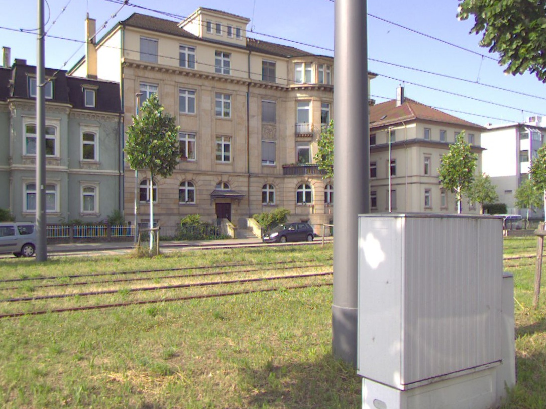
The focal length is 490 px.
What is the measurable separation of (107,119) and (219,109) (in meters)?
10.6

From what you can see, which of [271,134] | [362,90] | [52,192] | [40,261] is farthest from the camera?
[271,134]

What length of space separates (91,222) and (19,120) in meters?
8.74

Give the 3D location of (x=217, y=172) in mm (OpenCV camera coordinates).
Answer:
(-4890, -2679, 43167)

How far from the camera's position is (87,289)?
356 inches

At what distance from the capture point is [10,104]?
31580 millimetres

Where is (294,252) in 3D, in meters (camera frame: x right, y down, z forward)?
(0.69, 1.63, 17.63)

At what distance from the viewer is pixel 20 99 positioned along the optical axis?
104ft

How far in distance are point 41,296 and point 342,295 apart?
5.76 metres

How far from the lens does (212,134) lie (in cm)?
4288

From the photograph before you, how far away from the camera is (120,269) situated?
40.8 ft

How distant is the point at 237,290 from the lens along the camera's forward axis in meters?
9.12

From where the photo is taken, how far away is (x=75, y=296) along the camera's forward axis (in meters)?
8.43

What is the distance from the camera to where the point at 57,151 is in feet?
110

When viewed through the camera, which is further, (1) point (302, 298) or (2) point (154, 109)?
(2) point (154, 109)

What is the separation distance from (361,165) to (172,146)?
14.8 metres

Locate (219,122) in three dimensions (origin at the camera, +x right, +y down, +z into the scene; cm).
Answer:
(-478, -697, 4340)

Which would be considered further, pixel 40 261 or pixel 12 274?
pixel 40 261

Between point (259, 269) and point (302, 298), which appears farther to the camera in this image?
point (259, 269)

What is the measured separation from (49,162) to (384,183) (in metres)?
41.4

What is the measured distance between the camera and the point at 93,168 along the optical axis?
1423 inches

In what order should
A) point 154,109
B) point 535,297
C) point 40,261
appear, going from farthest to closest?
point 154,109 → point 40,261 → point 535,297

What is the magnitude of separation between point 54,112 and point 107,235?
924cm
